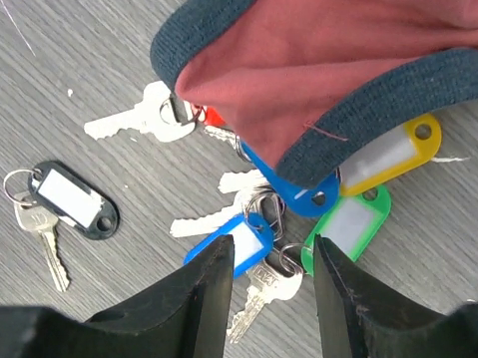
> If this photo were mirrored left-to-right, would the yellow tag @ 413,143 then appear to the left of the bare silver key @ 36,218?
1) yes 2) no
1) yes
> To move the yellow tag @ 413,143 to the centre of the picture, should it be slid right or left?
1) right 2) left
2) left
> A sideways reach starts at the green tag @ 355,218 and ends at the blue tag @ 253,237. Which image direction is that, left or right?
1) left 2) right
1) left
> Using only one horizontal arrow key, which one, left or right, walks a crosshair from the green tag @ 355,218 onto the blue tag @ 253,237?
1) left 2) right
1) left
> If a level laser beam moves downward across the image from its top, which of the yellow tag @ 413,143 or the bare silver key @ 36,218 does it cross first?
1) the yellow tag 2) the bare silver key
1) the yellow tag
